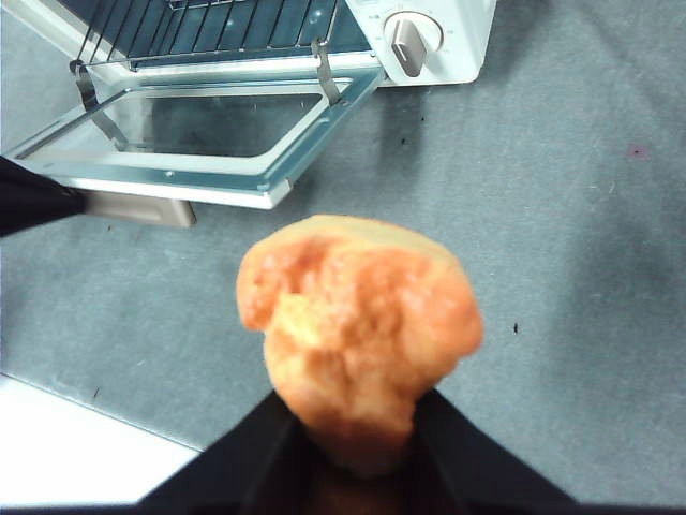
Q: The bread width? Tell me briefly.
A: The physical width of the bread comes out to 43 millimeters.
